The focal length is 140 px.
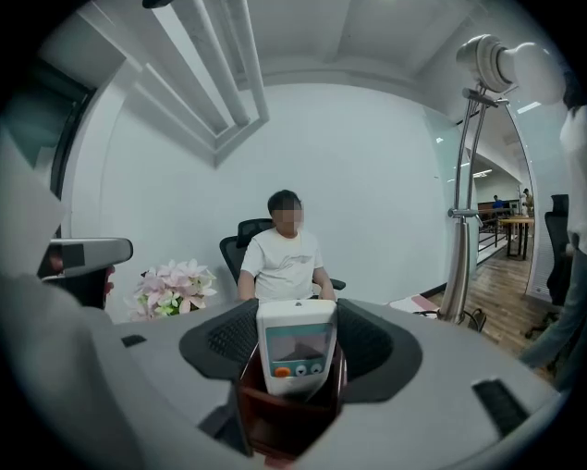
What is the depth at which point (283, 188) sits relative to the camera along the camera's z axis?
1086 mm

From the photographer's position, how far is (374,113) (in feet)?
3.395

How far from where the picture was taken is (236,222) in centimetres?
110.7

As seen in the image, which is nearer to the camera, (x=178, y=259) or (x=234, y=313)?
(x=234, y=313)

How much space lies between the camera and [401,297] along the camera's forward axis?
1.144 m

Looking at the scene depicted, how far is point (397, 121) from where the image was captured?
103.5cm

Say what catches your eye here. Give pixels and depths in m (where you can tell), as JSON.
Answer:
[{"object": "seated person", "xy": [286, 256], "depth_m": 0.791}, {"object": "remote control", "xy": [298, 353]}, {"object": "dark brown container", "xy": [280, 418]}]

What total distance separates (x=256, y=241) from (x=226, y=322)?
0.774 m

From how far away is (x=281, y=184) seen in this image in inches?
42.69

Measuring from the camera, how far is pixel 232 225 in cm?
110.9

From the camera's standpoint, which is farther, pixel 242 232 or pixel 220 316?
pixel 242 232

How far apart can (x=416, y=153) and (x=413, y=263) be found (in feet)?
3.817

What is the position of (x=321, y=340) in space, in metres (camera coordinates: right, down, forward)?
(0.019, 0.076, 0.086)

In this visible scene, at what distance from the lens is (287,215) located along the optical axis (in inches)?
31.77

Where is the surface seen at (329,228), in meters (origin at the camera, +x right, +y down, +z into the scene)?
(0.290, -0.048, 1.102)

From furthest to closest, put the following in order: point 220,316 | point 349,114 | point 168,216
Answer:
point 349,114 → point 168,216 → point 220,316

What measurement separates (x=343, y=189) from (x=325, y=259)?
23.56 inches

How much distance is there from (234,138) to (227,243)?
0.958 m
